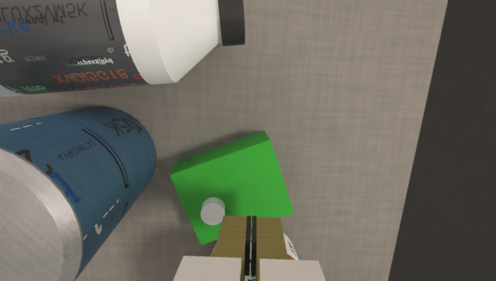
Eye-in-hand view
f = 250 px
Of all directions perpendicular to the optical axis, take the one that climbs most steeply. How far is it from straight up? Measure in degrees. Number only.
76
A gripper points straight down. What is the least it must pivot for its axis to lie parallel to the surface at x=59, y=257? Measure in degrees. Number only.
90
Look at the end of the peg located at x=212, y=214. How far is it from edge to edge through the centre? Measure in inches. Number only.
0.6
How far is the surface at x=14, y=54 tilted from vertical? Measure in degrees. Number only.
64
